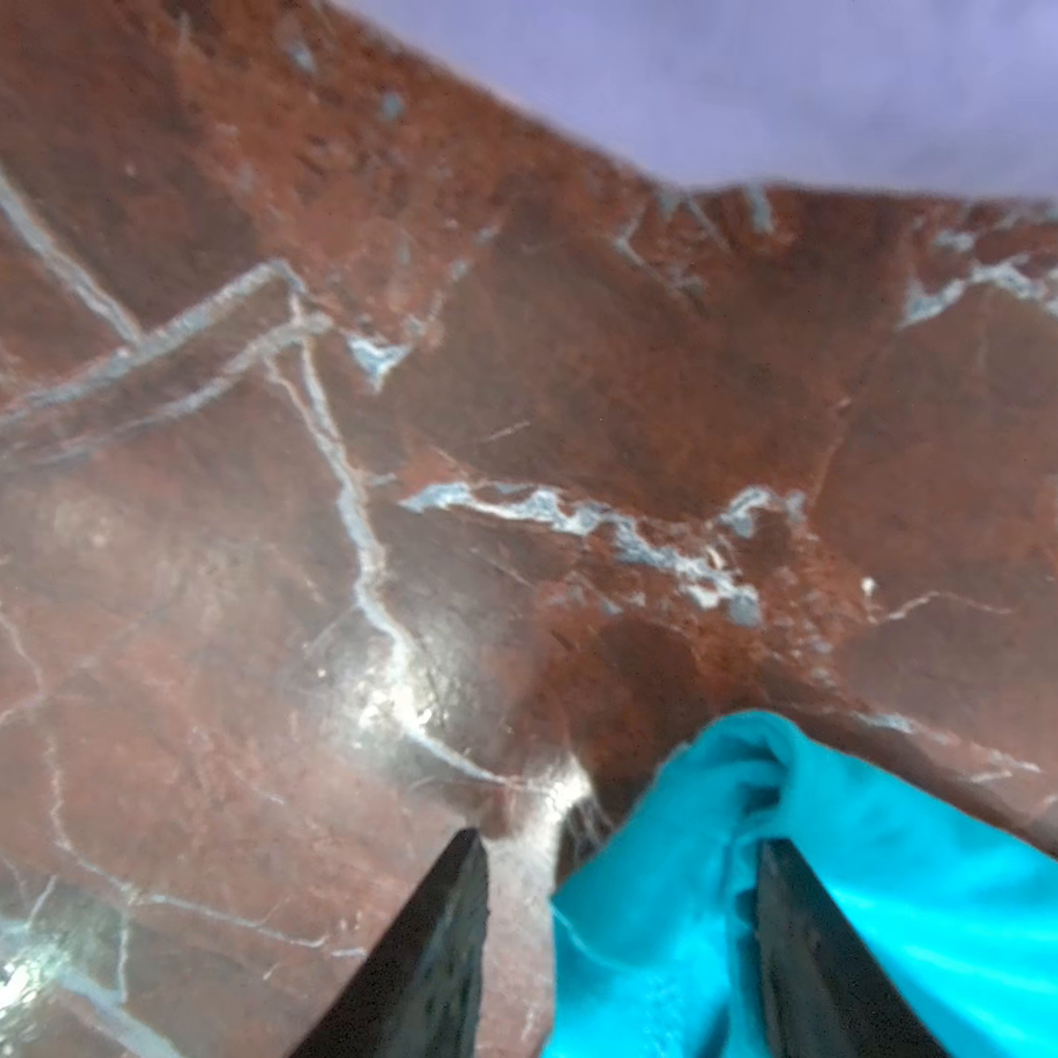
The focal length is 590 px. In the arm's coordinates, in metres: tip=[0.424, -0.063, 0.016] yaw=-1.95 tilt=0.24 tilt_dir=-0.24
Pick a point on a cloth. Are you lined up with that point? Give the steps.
Cloth: pixel (1036, 967)
Where the gripper would land: (613, 868)
Offset right in the image ~ 0.069 m
Offset up in the image ~ -0.016 m
Image right, in the arm's axes = (cos(yaw), sin(yaw)) = (cos(-1.95), sin(-1.95)) = (-0.370, -0.929)
Image up, in the arm's axes = (-sin(yaw), cos(yaw)) = (0.929, -0.370)
Move = offset right * image right + offset up * image up = 0.069 * (-0.370, -0.929) + (-0.016) * (0.929, -0.370) = (-0.040, -0.058) m
Target = tip + move = (0.424, -0.063) + (-0.040, -0.058) = (0.384, -0.121) m
Distance to move = sqrt((-0.040)**2 + (-0.058)**2) = 0.070 m
Lined up (within 0.02 m)? 0.070 >= 0.02, so no
